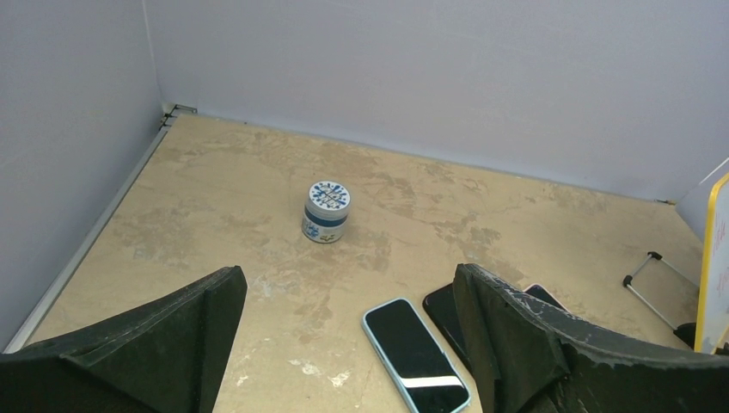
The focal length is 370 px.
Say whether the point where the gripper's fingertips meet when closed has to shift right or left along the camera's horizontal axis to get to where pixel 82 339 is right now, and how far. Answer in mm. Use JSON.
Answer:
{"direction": "left", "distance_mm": 52}

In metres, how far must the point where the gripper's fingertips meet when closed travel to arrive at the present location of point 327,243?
0.404

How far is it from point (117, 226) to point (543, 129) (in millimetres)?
765

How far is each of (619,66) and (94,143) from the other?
2.819 feet

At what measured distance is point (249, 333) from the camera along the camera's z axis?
43.1 cm

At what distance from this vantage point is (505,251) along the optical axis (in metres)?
0.624

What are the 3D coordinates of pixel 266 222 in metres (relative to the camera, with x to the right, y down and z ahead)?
(-0.153, 0.018, 0.549)

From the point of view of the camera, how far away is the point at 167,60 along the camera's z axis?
0.644 m

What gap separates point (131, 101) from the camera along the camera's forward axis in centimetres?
57.9

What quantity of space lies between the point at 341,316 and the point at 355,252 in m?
0.107

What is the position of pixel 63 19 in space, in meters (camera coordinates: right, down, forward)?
(-0.343, -0.213, 0.409)

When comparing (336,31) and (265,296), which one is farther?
(336,31)

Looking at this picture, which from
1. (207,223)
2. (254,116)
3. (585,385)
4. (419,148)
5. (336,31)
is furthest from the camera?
(419,148)

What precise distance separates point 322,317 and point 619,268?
55.0 cm

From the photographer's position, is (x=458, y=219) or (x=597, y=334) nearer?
(x=597, y=334)

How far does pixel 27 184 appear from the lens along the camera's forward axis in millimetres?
389

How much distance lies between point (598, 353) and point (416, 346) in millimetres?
418

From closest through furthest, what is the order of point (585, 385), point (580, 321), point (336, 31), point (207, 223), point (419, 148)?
point (585, 385) → point (580, 321) → point (207, 223) → point (336, 31) → point (419, 148)

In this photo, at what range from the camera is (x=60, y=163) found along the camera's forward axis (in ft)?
1.425

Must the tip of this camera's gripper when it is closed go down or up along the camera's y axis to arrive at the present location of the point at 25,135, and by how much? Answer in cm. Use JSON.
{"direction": "up", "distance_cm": 10.2}

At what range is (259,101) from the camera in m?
0.703

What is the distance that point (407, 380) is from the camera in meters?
0.421

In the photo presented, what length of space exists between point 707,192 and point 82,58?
1.202 m

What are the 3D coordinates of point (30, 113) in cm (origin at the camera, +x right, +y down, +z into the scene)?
(-35.3, -10.1, 38.0)

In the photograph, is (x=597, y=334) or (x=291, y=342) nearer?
(x=597, y=334)

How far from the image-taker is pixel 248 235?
1.728ft

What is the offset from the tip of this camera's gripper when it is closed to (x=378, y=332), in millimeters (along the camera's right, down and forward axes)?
(18, 126, 307)
